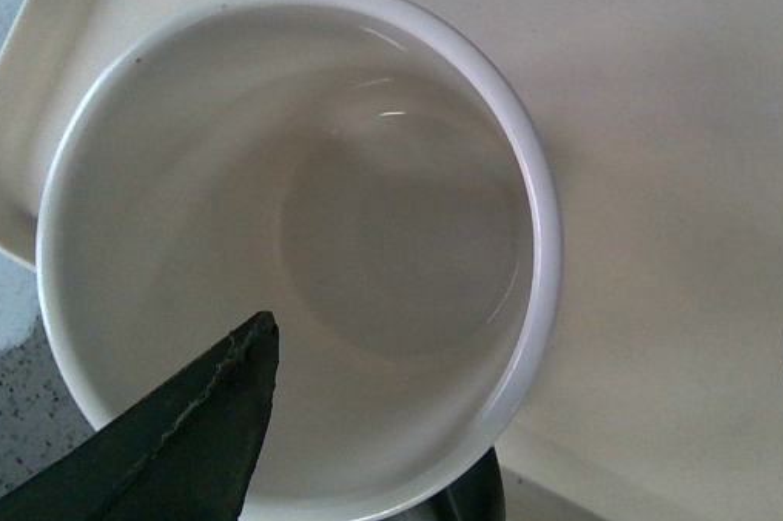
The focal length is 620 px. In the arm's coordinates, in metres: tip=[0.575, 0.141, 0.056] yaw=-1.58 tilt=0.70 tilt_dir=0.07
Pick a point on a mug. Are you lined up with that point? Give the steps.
Mug: pixel (305, 153)
Where the gripper would land if lowered vertically: (531, 332)
Error right in the image ≈ -0.066 m
Error up in the image ≈ 0.047 m
Image right, in the arm's axes = (cos(yaw), sin(yaw)) = (cos(-1.58), sin(-1.58)) = (-0.009, -1.000)
Image up, in the arm's axes = (-sin(yaw), cos(yaw)) = (1.000, -0.009)
Move = error right · image right + error up · image up = -0.066 · (-0.009, -1.000) + 0.047 · (1.000, -0.009) = (0.048, 0.066) m
Target = tip + move = (0.575, 0.141) + (0.048, 0.066) = (0.623, 0.207) m
Length of the move = √(0.048² + 0.066²) = 0.082 m
Lined up (within 0.02 m)? 0.082 ≥ 0.02, so no
